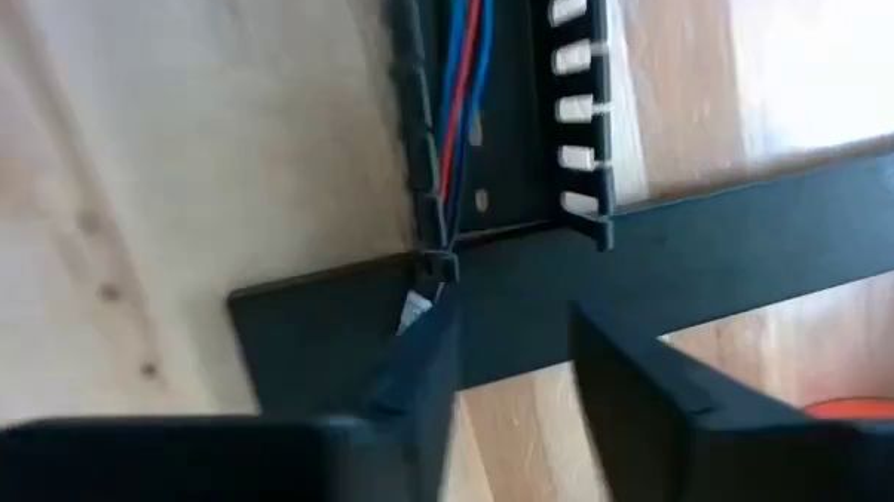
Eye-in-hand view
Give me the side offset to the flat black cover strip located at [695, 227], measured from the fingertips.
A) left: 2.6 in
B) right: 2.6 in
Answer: B
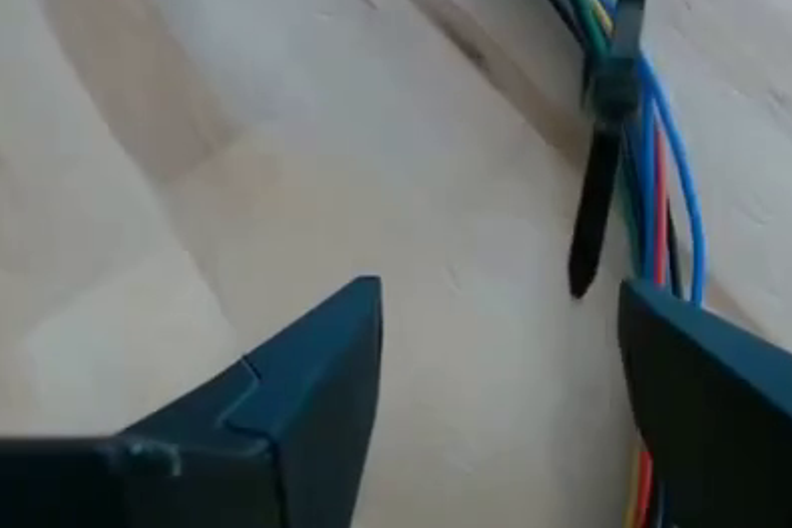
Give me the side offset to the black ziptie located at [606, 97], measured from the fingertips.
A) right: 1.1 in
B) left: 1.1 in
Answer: A
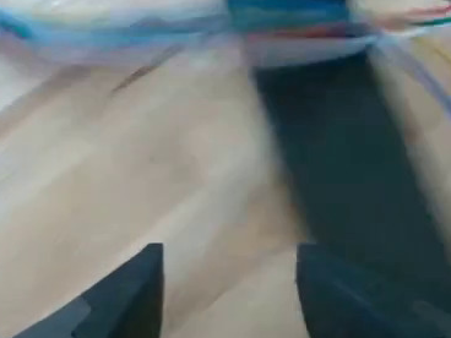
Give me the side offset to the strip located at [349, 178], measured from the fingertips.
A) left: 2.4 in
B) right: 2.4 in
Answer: B
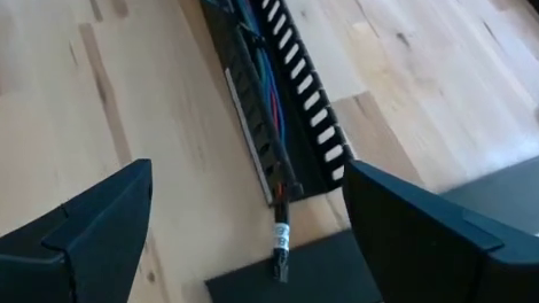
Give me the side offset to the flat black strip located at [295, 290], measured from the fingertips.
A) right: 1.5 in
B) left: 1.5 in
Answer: A
